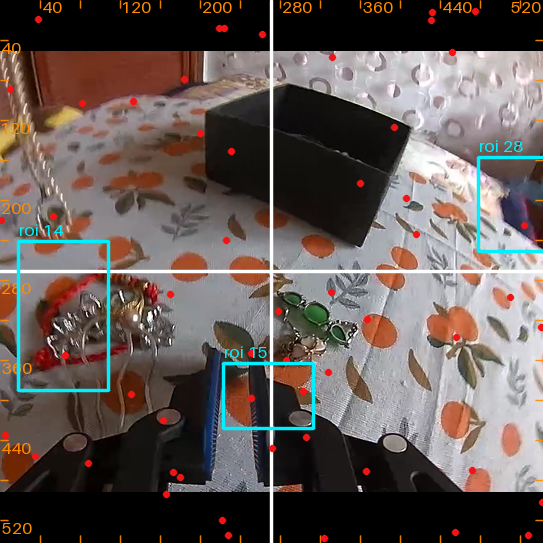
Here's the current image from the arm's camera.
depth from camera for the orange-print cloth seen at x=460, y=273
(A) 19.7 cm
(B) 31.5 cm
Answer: A
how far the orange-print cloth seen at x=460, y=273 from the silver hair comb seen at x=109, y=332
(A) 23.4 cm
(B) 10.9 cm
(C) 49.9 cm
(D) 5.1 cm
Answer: A
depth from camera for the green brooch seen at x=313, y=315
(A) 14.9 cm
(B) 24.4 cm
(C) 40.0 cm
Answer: A
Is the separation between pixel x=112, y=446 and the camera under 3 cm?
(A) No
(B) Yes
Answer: A
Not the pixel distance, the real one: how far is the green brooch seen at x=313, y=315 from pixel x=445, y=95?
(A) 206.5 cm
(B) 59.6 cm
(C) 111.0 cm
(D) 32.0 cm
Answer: A
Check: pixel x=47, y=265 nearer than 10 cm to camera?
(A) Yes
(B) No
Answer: B
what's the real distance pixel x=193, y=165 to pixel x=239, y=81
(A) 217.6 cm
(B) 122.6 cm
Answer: B
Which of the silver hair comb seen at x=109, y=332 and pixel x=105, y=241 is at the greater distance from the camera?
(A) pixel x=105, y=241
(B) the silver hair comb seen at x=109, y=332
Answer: A
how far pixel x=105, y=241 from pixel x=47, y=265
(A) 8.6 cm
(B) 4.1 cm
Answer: B
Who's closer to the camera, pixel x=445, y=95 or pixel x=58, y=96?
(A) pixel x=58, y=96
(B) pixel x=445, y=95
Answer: A
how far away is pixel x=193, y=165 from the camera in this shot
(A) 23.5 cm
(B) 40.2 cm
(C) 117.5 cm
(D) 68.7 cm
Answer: A
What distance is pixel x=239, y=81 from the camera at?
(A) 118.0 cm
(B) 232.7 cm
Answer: A
